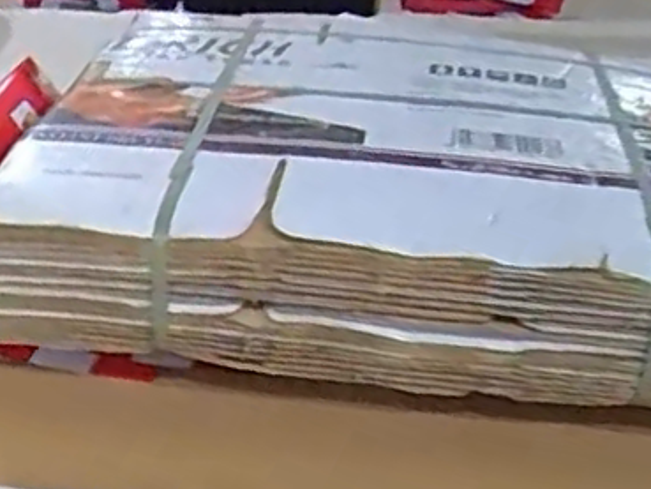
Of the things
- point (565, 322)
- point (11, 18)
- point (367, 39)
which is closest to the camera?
point (565, 322)

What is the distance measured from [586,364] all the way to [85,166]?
0.334 metres

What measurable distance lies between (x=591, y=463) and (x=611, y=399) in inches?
1.57

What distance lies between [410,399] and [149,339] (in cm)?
16.5

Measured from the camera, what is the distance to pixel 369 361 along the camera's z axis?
0.625 metres

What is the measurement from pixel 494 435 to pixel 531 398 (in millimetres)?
34

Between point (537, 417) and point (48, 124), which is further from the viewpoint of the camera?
point (48, 124)

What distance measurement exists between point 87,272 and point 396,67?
35.1 cm

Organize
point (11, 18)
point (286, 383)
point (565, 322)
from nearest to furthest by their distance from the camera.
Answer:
point (565, 322), point (286, 383), point (11, 18)

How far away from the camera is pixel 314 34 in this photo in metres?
0.928

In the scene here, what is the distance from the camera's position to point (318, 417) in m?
0.641

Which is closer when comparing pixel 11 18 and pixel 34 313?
pixel 34 313

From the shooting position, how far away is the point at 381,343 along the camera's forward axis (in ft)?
2.032

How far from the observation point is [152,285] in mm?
619

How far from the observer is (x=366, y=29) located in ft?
3.132

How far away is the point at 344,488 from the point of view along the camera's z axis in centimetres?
60.7

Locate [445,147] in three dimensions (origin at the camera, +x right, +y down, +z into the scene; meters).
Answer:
(0.080, -0.064, 0.701)

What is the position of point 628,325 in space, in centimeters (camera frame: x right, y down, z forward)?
(17.2, 4.6, 59.6)

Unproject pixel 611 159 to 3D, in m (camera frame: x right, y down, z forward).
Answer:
(0.189, -0.056, 0.703)

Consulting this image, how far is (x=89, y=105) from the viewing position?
787 millimetres

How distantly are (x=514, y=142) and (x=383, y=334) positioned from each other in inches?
7.70

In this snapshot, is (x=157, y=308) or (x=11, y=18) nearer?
(x=157, y=308)

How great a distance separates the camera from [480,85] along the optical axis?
832mm
